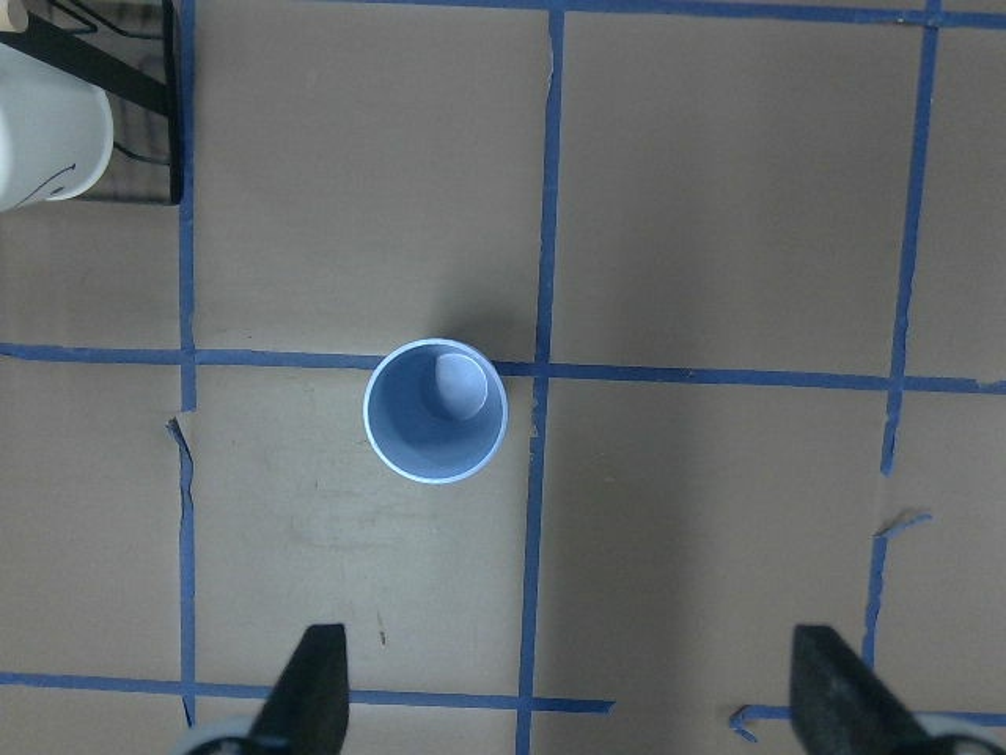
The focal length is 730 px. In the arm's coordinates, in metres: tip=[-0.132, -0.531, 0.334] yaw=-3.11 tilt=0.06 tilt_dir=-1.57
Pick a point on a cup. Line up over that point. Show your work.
Cup: pixel (434, 401)
Where the gripper would land: (528, 437)
Gap right in the picture ≈ -0.063 m
Gap up in the picture ≈ 0.025 m
Picture right, in the arm's axes = (cos(yaw), sin(yaw)) = (cos(-3.11), sin(-3.11)) = (-1.000, -0.032)
Picture up, in the arm's axes = (-sin(yaw), cos(yaw)) = (0.032, -1.000)
Move = gap right × picture right + gap up × picture up = -0.063 × (-1.000, -0.032) + 0.025 × (0.032, -1.000) = (0.064, -0.023) m
Target = tip + move = (-0.132, -0.531) + (0.064, -0.023) = (-0.068, -0.554) m
Distance to move = √(0.064² + (-0.023)²) = 0.068 m
Lined up before the move (within 0.02 m)? 0.068 ≥ 0.02, so no
